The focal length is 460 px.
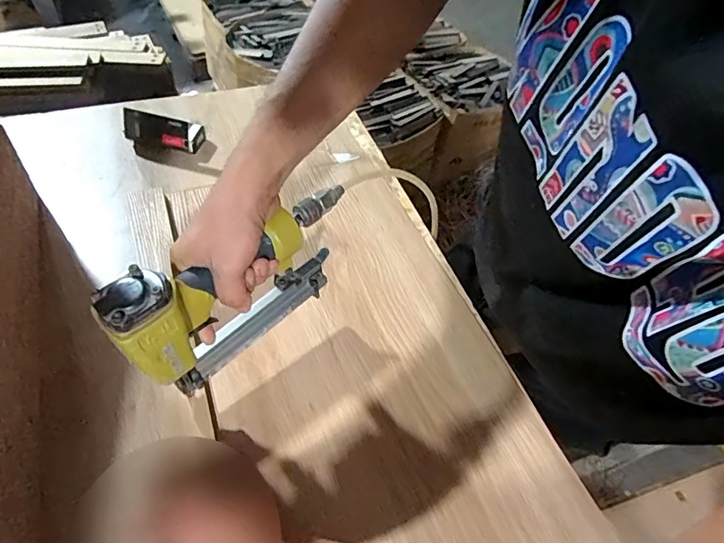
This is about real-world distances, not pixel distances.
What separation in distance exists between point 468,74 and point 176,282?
5.683ft

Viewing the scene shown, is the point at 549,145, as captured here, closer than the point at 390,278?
Yes

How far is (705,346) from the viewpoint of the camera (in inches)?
8.96

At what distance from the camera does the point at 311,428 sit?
1.601ft

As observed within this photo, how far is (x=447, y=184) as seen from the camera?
189.6cm

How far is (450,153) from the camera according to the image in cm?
180.3

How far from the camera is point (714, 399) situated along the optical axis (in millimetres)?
240

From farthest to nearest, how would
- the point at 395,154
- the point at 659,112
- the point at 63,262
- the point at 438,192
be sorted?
the point at 438,192, the point at 395,154, the point at 63,262, the point at 659,112

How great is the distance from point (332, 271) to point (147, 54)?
1.289 metres

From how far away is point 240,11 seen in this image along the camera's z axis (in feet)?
6.833

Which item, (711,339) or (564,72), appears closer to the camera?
(711,339)

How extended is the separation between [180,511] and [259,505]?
75mm

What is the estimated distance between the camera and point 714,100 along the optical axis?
19.5cm

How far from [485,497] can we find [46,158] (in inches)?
37.20

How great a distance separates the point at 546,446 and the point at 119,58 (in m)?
1.602

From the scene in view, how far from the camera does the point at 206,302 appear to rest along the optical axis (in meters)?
0.415

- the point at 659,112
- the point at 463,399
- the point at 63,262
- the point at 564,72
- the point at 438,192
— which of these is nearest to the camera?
the point at 659,112

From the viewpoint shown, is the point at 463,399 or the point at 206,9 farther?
the point at 206,9

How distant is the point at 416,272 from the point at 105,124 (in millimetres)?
676

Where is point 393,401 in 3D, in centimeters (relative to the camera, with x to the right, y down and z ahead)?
(3.5, 15.1, 52.8)

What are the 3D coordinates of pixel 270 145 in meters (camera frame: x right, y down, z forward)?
(-0.079, -0.105, 0.393)

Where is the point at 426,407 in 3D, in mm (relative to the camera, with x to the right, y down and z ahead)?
(71, 157, 527)

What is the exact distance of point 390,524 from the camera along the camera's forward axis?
1.428ft
